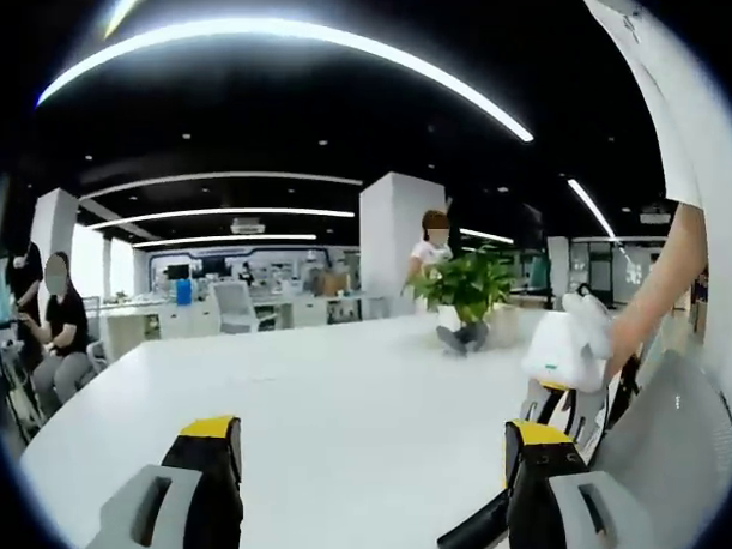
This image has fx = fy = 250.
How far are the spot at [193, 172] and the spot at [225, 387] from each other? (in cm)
Roughly 324.6 centimeters.
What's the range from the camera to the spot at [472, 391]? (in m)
Roughly 0.432 meters.
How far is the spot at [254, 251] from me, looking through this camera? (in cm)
Roughly 456.0 centimeters.
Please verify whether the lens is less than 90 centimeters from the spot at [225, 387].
Yes.
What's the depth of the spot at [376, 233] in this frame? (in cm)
Roughly 357.4 centimeters.
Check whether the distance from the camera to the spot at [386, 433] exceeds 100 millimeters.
Yes.
